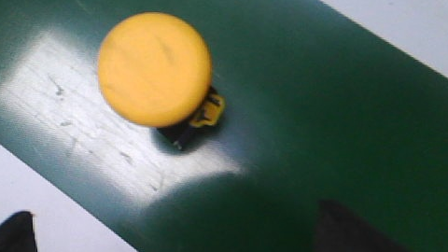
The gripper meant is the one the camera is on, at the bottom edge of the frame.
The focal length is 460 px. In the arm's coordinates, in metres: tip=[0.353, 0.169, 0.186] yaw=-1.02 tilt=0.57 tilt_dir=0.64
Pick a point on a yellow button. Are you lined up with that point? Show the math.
Yellow button: pixel (154, 65)
Where the gripper would land: (194, 229)
Error right in the image ~ -0.004 m
Error up in the image ~ 0.038 m
Image right, in the arm's axes = (cos(yaw), sin(yaw)) = (cos(-1.02), sin(-1.02)) = (0.523, -0.852)
Image up, in the arm's axes = (-sin(yaw), cos(yaw)) = (0.852, 0.523)
Move = error right * image right + error up * image up = -0.004 * (0.523, -0.852) + 0.038 * (0.852, 0.523) = (0.030, 0.023) m
Goal = tip + move = (0.353, 0.169) + (0.030, 0.023) = (0.383, 0.192) m
Length of the move = sqrt(0.030**2 + 0.023**2) = 0.038 m
Lined up (within 0.02 m)? 0.038 >= 0.02, so no
